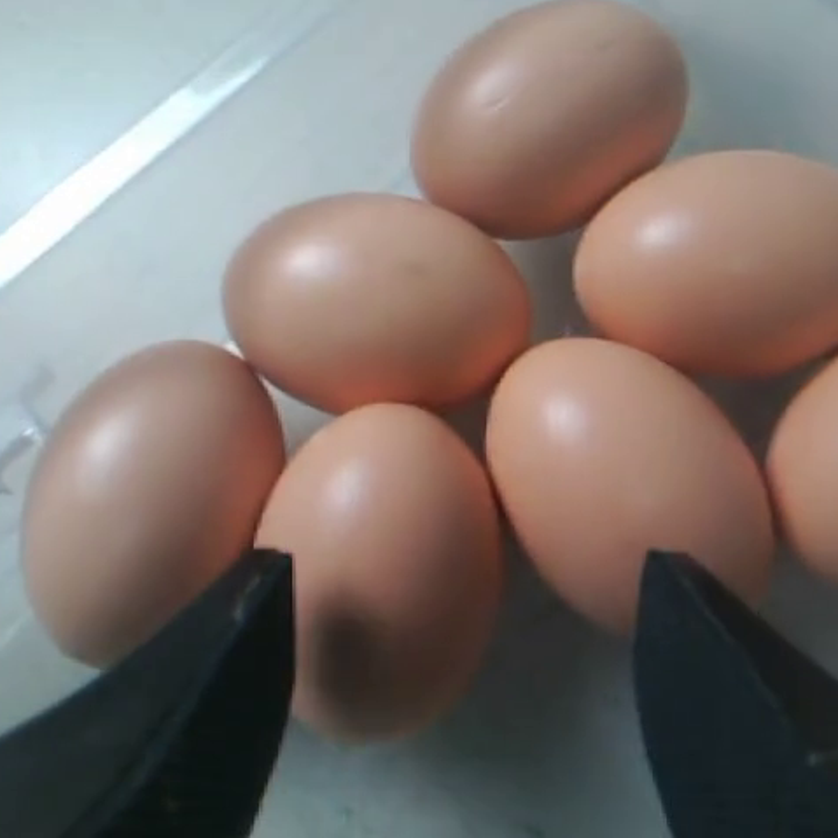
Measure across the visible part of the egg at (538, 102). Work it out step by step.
Physical size ≈ 4.0 cm
Edge pixels: (481, 32), (612, 194)
Apparent size = √((612 - 481)² + (194 - 32)²) = 208 px
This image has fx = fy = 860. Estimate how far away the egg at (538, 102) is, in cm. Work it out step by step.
Distance from the camera = focal length × physical size / apparent size = 860 × 4.0 / 208 = 16.5 cm
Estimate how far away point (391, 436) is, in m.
0.145
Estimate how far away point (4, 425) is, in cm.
20.4
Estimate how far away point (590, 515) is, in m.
0.137
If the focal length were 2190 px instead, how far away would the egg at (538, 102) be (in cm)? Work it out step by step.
Distance from the camera = focal length × physical size / apparent size = 2190 × 4.0 / 208 = 42.1 cm
